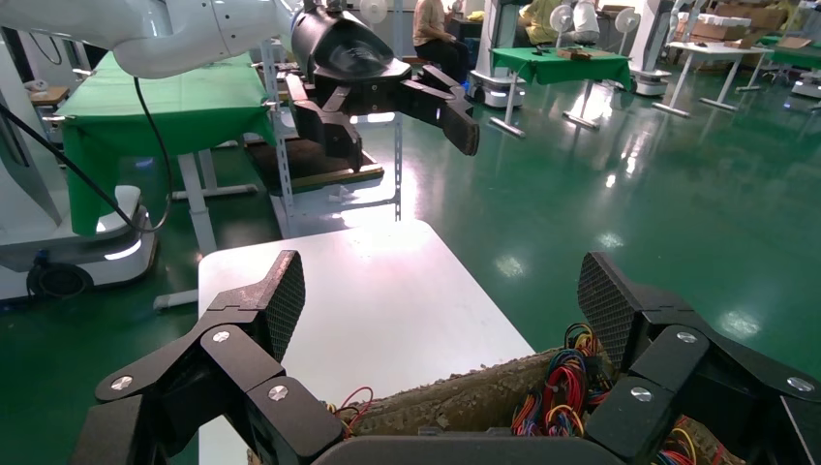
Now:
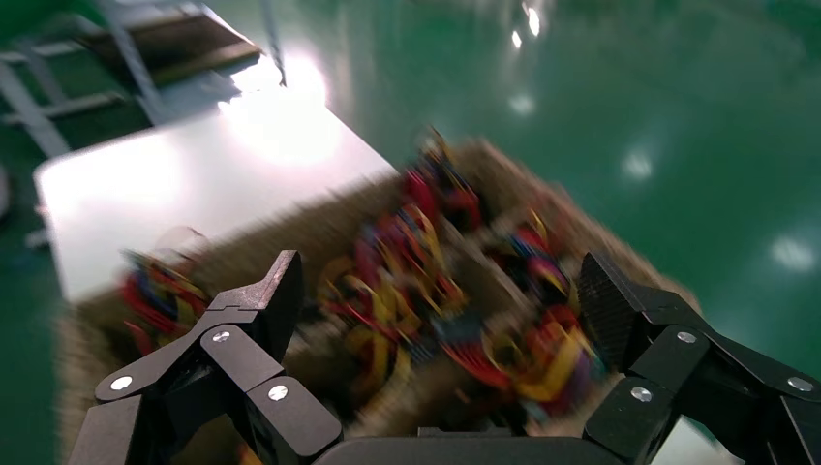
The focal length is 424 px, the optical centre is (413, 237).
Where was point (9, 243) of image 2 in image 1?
[140, 300]
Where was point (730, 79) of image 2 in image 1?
out of view
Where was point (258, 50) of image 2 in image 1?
[382, 172]
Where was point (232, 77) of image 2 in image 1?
[356, 193]
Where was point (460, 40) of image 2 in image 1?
[556, 176]
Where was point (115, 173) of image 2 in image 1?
[259, 272]
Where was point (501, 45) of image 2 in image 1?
[593, 185]
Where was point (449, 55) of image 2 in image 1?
[545, 190]
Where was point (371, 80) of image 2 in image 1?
[469, 203]
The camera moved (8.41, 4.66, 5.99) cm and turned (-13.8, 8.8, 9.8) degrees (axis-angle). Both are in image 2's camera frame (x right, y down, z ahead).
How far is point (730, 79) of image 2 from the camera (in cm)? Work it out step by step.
Match in image 1: out of view, so can't triangulate
Depth ≈ 204.4 cm
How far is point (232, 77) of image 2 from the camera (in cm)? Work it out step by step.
Match in image 1: (356, 193)
Lens distortion: small
Without the rotation = (356, 193) rotated by (13.8, -8.8, -9.8) degrees = (266, 99)
Parallax in x = 266 - 232 = 34 px
Pixels from centre = 266 - 413 = -147 px
Depth = (focal length · move right - pixels from centre · move ahead) / parallax = (424 · 8.41 - (-147) · 5.99) / 34 = (3565.84 - (-880.53)) / 34 = 4446.37 / 34 = 130.8 cm
